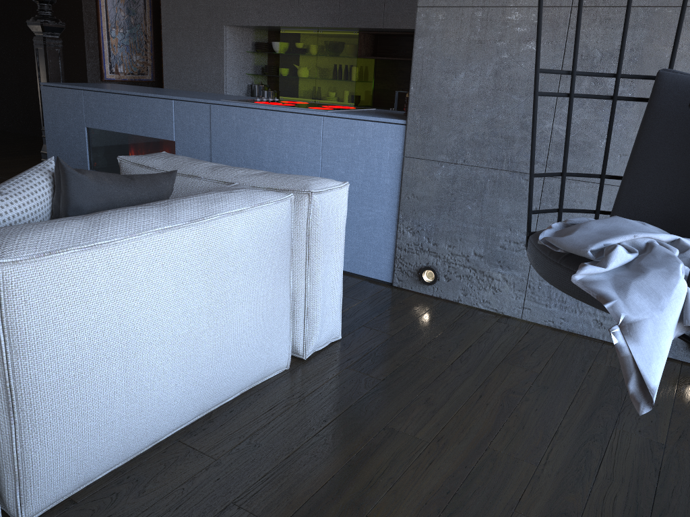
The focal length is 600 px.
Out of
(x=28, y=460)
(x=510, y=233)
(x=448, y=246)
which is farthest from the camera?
(x=448, y=246)

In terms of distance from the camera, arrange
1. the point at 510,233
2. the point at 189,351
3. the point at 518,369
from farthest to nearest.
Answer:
1. the point at 510,233
2. the point at 518,369
3. the point at 189,351

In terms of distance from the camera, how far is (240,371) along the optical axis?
1.90 m

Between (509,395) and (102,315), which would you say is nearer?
(102,315)

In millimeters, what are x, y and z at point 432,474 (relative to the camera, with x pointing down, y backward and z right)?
(590, -1657, 242)

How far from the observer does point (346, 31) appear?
5821mm

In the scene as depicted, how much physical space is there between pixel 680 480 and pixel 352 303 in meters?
1.52

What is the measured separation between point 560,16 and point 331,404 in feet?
5.75

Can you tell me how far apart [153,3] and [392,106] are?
11.6 feet

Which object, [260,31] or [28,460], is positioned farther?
[260,31]

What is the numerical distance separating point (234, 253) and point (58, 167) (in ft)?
1.74

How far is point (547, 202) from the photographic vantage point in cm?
257

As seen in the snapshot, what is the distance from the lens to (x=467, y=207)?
2.77 m

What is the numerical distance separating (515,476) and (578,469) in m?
0.20

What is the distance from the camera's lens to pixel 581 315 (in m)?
2.60

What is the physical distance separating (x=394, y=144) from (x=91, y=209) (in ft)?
5.27

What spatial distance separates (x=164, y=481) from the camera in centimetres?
157

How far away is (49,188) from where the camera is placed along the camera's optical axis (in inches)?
65.9

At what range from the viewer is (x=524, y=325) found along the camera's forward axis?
271cm

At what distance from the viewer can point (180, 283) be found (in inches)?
63.2

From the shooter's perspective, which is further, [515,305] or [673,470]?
[515,305]

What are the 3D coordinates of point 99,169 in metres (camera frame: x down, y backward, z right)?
(-0.65, -4.20, -1.73)

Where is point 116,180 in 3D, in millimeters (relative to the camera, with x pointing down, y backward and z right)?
(-244, -1767, -677)
